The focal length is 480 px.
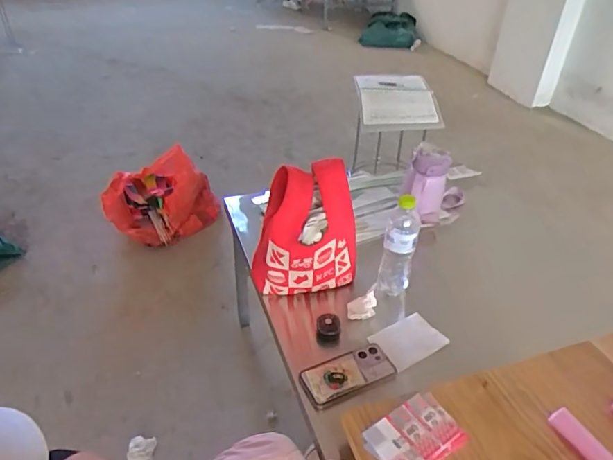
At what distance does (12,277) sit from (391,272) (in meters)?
1.49

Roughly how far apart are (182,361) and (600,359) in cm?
108.8

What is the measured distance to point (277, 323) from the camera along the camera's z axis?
3.297 feet

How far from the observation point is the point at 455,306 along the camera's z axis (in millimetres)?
1257

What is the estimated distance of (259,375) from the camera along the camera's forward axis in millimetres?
1402

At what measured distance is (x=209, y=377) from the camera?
4.622ft

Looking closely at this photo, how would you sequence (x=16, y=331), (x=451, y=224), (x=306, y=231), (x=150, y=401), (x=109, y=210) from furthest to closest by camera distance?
(x=109, y=210) > (x=16, y=331) > (x=150, y=401) > (x=451, y=224) > (x=306, y=231)

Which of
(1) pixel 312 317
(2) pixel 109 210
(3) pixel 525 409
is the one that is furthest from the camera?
(2) pixel 109 210

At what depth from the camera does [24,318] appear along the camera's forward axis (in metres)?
1.60

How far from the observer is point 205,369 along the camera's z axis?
1.42 m

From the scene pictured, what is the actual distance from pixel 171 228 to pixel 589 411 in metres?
1.55

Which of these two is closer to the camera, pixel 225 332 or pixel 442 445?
pixel 442 445

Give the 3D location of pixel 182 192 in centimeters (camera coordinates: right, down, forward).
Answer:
(-53.5, -16.0, 205.5)

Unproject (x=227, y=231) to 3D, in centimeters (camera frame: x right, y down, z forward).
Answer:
(-32.2, 0.4, 193.2)

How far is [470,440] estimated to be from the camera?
2.255 ft

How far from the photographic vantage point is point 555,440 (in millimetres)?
688

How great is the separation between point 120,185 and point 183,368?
79.1 centimetres

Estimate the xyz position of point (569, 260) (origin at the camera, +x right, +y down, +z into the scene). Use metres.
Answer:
(0.677, 0.079, 1.223)

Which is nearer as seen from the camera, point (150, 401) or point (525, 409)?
point (525, 409)

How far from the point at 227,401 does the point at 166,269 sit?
64.9 centimetres

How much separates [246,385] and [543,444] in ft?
2.91

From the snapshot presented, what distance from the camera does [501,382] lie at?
776mm

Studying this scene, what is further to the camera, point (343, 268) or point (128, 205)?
point (128, 205)
